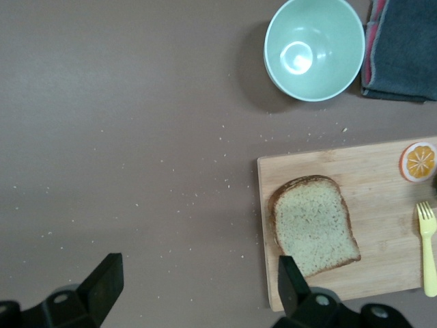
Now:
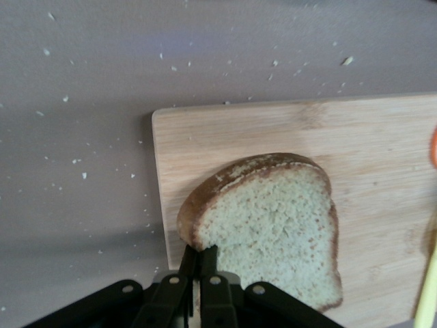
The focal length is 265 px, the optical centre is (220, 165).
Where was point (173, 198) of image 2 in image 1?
[267, 195]
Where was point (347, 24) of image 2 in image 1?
[341, 114]
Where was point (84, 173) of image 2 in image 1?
[228, 185]
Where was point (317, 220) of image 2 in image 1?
[335, 206]
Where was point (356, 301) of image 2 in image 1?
[374, 265]
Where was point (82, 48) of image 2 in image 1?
[232, 136]
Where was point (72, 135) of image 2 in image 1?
[225, 169]
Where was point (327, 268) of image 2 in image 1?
[346, 235]
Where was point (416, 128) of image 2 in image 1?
[388, 158]
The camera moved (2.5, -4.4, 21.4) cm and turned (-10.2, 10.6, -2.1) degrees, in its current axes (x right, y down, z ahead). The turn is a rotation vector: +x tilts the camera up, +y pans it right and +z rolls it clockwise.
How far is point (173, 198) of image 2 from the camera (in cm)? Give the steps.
Same point in image 1: (267, 195)
Lens distortion: small
Without the rotation = (267, 195) rotated by (10.2, -10.6, 2.1) degrees = (217, 148)
Disparity in y = 148 - 198 = -50 px
Pixels from centre = 148 - 165 = -17 px
Depth = (focal length * move down - pixels from centre * move ahead) / disparity = (265 * (-4.4) - (-17) * 21.4) / (-50) = (-1166 - (-363.8)) / (-50) = -802.2 / (-50) = 16.0 cm
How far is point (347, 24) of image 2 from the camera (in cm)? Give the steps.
Same point in image 1: (341, 114)
Lens distortion: small
Without the rotation = (341, 114) rotated by (10.2, -10.6, 2.1) degrees = (293, 71)
Disparity in x = 293 - 347 = -54 px
Pixels from centre = 293 - 220 = 73 px
Depth = (focal length * move right - pixels from centre * move ahead) / disparity = (265 * 2.5 - 73 * 21.4) / (-54) = (662.5 - 1562.2) / (-54) = -899.7 / (-54) = 16.7 cm
